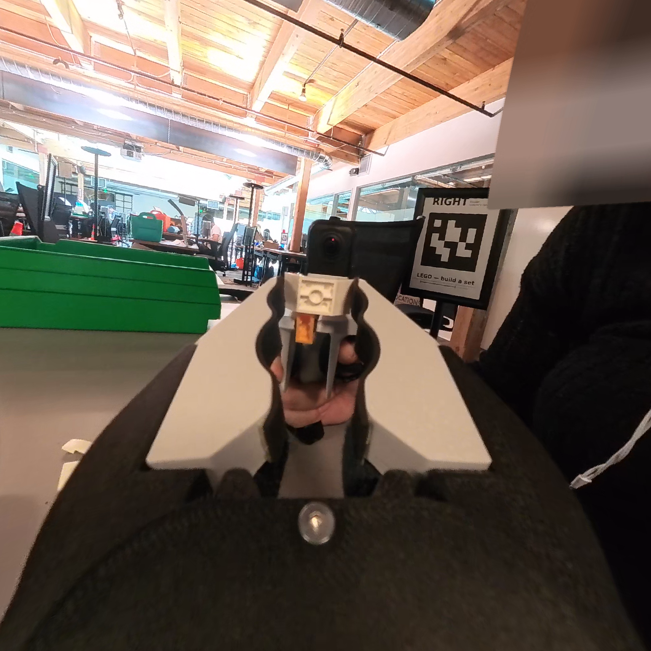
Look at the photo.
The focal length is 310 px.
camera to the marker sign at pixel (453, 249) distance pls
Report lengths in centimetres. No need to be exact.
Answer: ~87 centimetres
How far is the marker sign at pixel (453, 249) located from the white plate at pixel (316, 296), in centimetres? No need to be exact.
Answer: ~85 centimetres
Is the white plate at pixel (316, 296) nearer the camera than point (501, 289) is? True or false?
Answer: True
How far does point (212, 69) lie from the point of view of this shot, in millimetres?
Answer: ~4675 millimetres
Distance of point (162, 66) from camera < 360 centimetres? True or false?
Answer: False
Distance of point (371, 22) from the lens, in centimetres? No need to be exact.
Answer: ~221 centimetres
